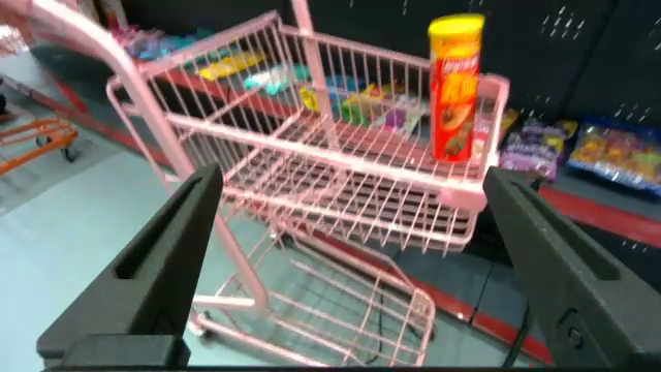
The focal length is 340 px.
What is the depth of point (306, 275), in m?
1.094
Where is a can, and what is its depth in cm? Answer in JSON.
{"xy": [455, 88], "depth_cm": 46.8}
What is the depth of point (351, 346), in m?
0.921
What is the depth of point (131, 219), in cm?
141.0
